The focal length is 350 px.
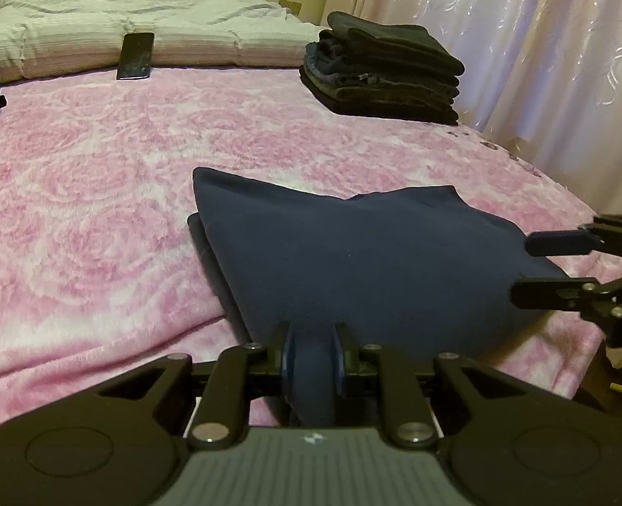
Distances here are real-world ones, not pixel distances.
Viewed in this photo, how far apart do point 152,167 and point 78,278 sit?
0.182m

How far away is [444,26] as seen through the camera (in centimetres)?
125.5

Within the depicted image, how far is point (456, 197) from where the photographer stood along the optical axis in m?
0.416

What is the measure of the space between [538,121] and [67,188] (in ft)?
4.732

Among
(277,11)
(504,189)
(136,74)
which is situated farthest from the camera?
(277,11)

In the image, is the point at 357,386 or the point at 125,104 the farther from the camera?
the point at 125,104

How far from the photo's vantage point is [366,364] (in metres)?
0.099

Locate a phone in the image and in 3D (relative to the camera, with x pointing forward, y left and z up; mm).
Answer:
(135, 55), at (622, 399, 447)

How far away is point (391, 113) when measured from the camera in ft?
2.280

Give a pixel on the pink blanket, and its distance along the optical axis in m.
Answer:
(86, 212), 0.263 m

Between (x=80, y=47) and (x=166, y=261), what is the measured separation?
71.6 centimetres

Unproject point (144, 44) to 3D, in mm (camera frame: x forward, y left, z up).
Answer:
(635, 390, 485)

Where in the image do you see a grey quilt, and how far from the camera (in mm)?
(133,20), 642 mm

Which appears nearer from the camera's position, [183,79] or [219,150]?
[219,150]

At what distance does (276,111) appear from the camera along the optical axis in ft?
1.902

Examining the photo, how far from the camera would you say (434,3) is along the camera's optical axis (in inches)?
49.19

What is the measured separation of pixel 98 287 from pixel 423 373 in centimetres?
21.2

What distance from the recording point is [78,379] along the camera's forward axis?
0.495 ft

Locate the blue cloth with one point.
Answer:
[367,268]

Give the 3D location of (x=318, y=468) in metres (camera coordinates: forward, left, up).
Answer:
(0.049, -0.001, -0.035)

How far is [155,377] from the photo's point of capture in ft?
0.263
